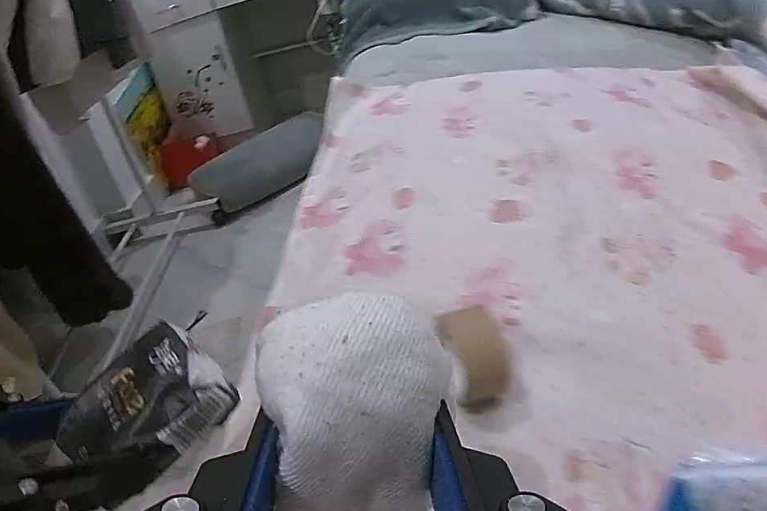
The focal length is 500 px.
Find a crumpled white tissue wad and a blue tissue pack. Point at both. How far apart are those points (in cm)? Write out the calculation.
Crumpled white tissue wad: at (350, 395), depth: about 9.6 cm
Blue tissue pack: at (751, 508), depth: about 11.3 cm
Difference across the image: about 14.4 cm
Depth difference = 11.3 - 9.6 = 1.7 cm
Straight-line distance = sqrt(difference across the image^2 + depth difference^2) = sqrt(14.4^2 + 1.7^2) = 14.5 cm
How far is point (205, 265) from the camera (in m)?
1.195
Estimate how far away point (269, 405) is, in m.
0.103
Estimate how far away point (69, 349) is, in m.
1.032
